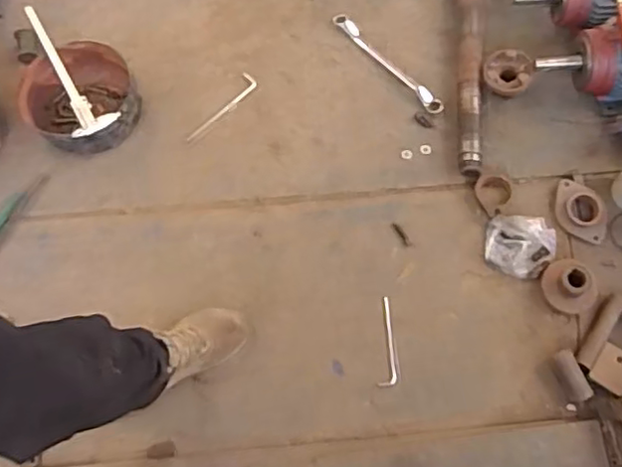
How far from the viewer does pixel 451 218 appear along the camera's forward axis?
139.5 cm

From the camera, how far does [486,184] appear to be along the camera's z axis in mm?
1410

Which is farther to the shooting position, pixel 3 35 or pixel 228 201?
pixel 3 35

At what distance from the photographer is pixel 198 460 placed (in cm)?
128.8

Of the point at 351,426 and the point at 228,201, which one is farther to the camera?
the point at 228,201

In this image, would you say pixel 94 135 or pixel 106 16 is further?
pixel 106 16

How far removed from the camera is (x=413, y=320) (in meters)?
1.373

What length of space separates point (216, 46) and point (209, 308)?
0.666 metres

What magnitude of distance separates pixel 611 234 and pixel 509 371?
1.282ft

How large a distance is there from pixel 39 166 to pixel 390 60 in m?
0.855

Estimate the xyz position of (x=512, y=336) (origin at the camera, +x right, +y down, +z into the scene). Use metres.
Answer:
(0.426, 0.218, 1.333)

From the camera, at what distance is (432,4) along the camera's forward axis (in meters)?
1.594

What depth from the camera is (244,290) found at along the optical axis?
1395 mm

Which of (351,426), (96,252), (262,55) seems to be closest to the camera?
(351,426)

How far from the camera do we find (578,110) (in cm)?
146.8

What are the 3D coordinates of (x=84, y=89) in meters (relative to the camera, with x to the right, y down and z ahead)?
(-0.526, -0.337, 1.530)

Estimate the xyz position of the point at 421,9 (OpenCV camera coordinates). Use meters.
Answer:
(0.283, -0.575, 1.588)

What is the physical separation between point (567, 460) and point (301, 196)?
773 millimetres

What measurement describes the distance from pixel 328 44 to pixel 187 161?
1.515ft

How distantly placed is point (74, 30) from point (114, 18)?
0.099 meters

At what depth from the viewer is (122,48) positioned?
1.563 m

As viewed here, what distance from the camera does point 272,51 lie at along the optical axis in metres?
1.581

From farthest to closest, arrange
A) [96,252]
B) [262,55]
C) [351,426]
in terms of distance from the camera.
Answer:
[262,55], [96,252], [351,426]
